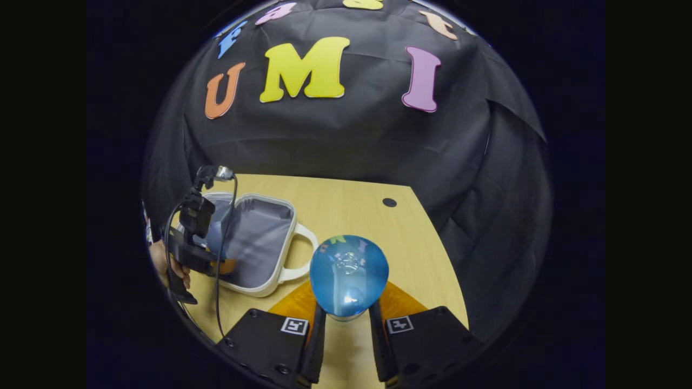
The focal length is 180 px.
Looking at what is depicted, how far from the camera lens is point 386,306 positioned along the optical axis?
0.292 feet

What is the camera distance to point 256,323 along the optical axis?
0.062 meters

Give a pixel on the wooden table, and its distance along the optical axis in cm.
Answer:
[351, 210], 58.7 cm

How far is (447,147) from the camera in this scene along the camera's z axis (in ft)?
2.170

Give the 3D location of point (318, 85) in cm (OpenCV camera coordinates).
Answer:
(-9.6, -53.2, 50.4)

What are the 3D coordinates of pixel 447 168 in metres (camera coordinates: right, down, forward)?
(0.497, -0.232, 0.730)

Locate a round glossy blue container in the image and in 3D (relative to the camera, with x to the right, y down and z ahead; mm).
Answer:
(348, 272), at (3, 35, 84)

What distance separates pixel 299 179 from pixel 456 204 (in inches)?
33.62

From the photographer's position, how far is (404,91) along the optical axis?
20.06 inches

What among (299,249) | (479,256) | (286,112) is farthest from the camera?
(479,256)

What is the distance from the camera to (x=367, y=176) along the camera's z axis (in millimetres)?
763

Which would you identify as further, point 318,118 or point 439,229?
point 439,229

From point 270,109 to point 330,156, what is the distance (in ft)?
1.106

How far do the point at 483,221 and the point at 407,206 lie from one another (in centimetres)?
54.6

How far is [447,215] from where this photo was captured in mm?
933

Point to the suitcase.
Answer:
(254, 290)

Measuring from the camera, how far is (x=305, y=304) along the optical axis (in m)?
0.093

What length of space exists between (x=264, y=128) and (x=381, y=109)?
1.532ft

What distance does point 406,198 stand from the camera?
68.1 cm

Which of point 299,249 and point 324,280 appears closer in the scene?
point 324,280
